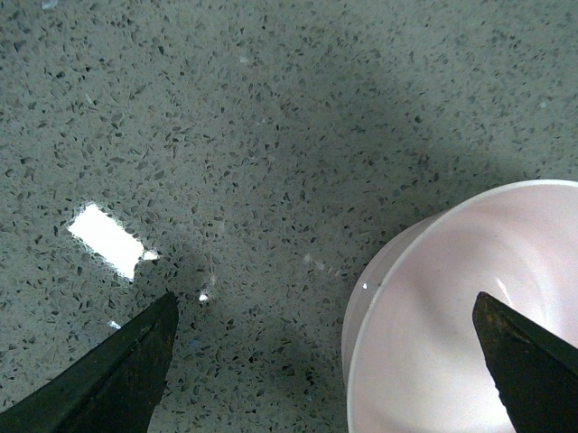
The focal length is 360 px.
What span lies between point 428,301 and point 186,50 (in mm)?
131

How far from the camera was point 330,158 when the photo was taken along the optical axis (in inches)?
5.37

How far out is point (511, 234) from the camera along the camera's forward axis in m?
0.142

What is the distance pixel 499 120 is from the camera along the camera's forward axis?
147 mm

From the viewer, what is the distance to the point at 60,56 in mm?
120

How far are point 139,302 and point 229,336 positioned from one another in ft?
0.112

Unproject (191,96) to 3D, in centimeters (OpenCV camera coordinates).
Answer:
(-3.5, -4.4, 12.7)

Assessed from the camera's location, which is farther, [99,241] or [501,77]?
[501,77]

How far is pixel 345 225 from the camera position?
0.138m

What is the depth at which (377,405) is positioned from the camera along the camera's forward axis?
137mm

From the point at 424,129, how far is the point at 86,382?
13.6cm

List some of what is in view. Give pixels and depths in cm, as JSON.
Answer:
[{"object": "bowl", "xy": [452, 316], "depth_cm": 14.4}]

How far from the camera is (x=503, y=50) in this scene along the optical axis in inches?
5.79

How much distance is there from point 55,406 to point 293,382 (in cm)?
9.1

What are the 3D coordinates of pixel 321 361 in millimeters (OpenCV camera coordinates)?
(12, 54, 137)

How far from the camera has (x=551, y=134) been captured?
151mm

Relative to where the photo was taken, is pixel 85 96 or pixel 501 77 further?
pixel 501 77
